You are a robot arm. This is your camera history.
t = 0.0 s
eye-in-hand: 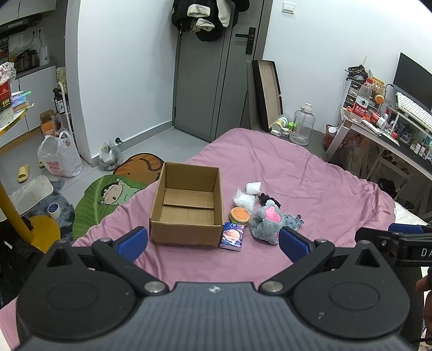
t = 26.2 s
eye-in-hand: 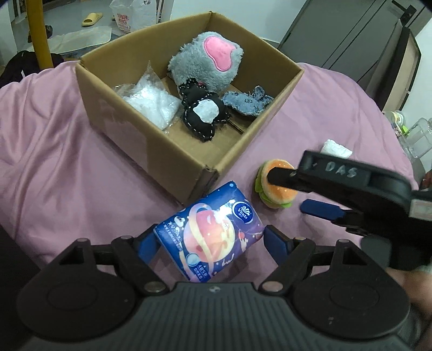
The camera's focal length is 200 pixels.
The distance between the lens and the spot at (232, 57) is 20.4cm.
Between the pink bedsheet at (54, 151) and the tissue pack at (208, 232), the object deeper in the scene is the pink bedsheet.
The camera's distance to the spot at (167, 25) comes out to 17.0cm.
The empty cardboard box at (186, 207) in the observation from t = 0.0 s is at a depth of 53.6cm.
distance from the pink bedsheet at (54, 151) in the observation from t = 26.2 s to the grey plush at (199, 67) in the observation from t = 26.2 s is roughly 18.9cm
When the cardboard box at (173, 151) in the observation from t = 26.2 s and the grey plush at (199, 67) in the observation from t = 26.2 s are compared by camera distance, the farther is the grey plush.
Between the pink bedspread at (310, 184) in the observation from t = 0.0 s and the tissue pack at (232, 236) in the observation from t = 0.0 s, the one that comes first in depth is the tissue pack.
